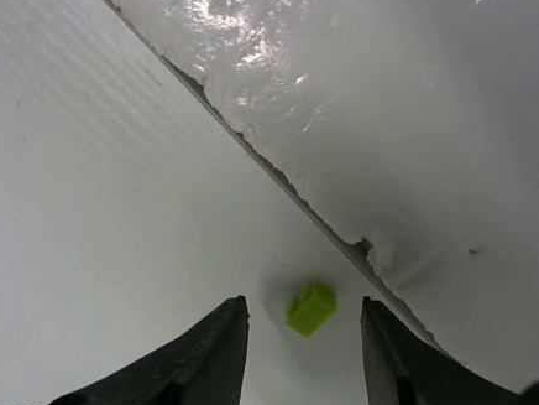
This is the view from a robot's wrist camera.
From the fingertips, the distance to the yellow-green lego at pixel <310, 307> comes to 0.010m.
